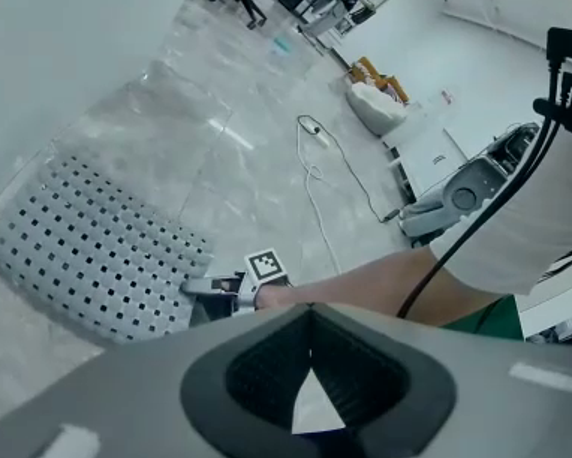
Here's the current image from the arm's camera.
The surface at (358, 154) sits six feet from the camera.
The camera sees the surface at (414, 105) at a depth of eight feet.
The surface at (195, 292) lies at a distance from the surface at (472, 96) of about twelve feet.
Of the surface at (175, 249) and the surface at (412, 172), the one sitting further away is the surface at (412, 172).
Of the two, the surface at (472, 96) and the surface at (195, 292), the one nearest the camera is the surface at (195, 292).
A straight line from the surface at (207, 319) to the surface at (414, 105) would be eleven feet long.
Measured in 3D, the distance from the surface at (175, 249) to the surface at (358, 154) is six feet.
